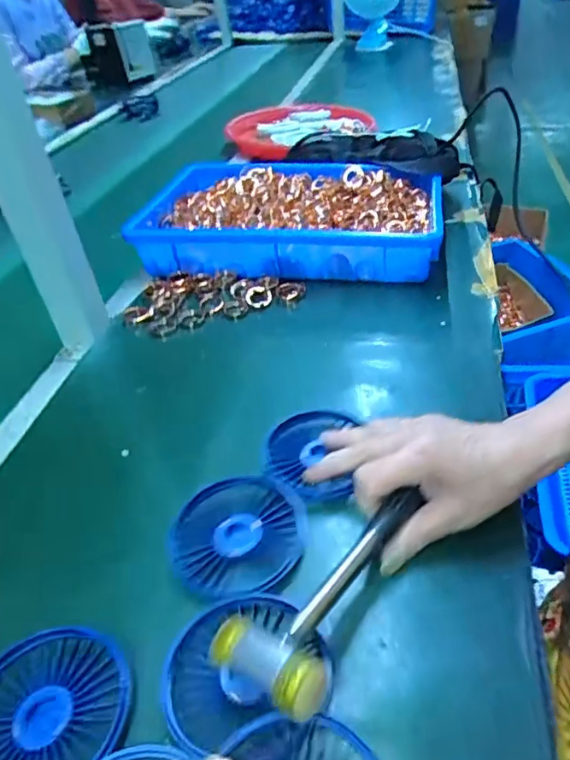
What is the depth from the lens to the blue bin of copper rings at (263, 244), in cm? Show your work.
Opposite edges: (124, 224), (444, 234)
True size parallel to the image plane ≈ 40.3 cm
Size in pixels = √((444 − 124)² + (234 − 224)²) = 320 px
Focal length ≈ 540 px
Depth = focal length × true size / size in pixels = 540 × 40.3 / 320 = 68.0 cm
